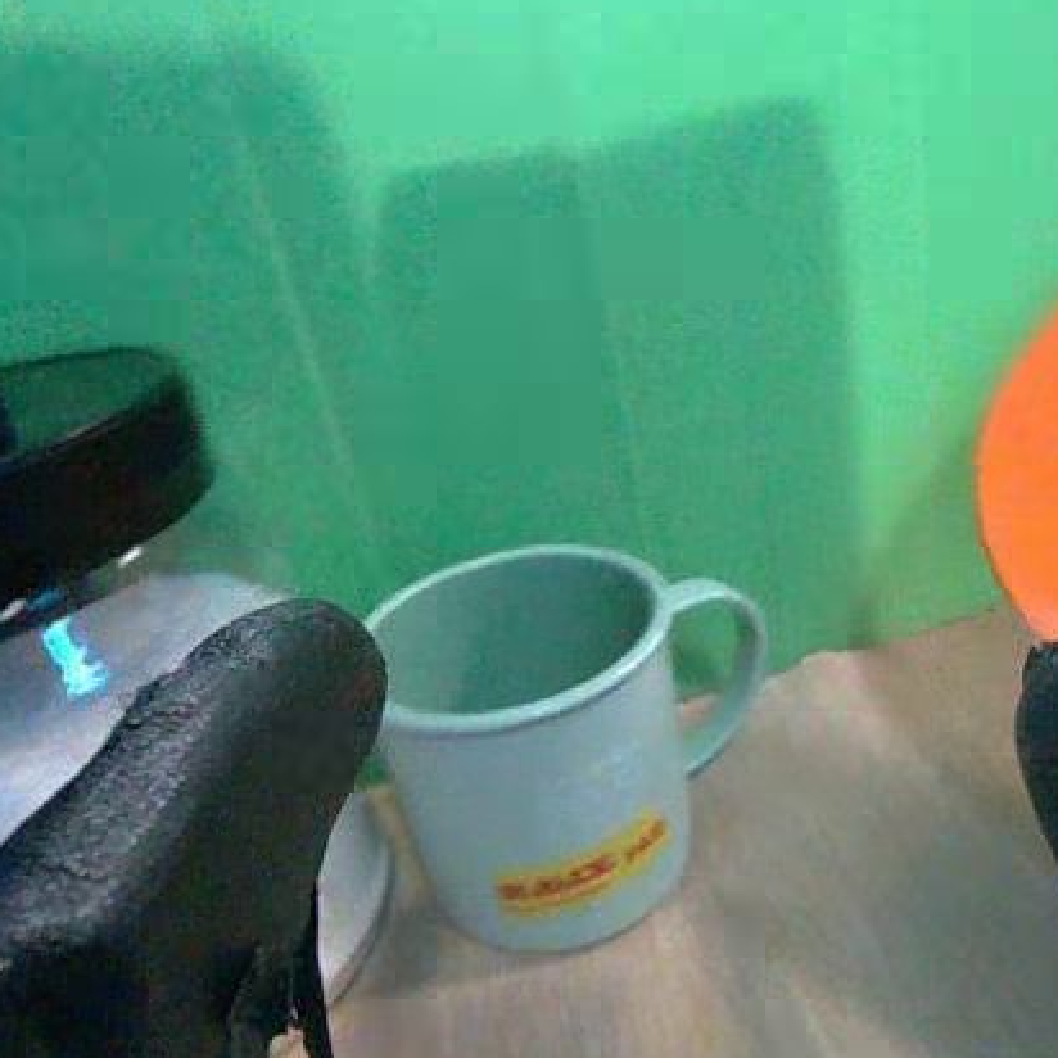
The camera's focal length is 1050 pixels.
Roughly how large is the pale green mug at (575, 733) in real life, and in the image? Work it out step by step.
Physical span ≈ 10.9 cm
Opposite edges: (560, 545), (593, 944)
Span in pixels = sqrt((593 - 560)^2 + (944 - 545)^2) = 400 px
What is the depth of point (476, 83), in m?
0.262
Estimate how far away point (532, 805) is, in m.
0.251
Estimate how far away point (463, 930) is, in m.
0.287
